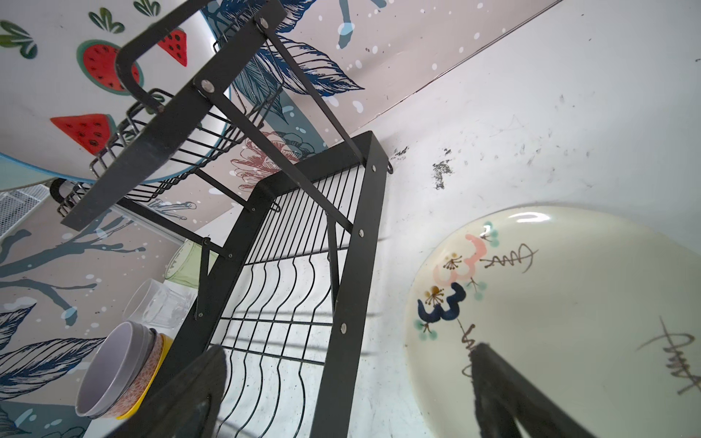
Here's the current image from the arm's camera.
how far is pixel (535,298) from the white plate located at (569,303) in real life
About 20 millimeters.
Quick one: depth of the white plate located at (569,303)?
The depth is 179 millimeters.
pixel (416,15) vs pixel (64,176), which is further away
The more distant is pixel (416,15).
Let me know whether pixel (613,421) is farther from the camera than 70 millimeters.
yes
What is the range offset of pixel (296,237) behind pixel (441,362)?
Close to 216 millimeters.
I'd like the distance from the camera to pixel (535,298).
It's roughly 192 millimeters from the lens.
Please determine how far apart pixel (64,176) and pixel (441,362) are.
About 319 millimeters.
For this image, determine the depth of pixel (556,18).
About 353 millimeters from the camera.
